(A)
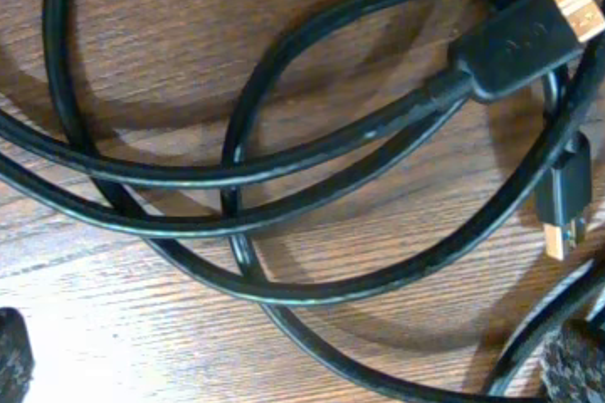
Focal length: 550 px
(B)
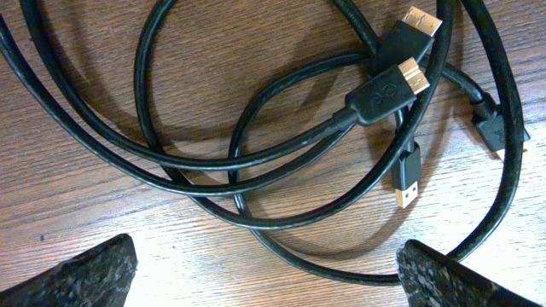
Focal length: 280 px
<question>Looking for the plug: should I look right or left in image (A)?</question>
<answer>right</answer>
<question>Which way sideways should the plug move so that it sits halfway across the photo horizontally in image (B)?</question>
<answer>left</answer>
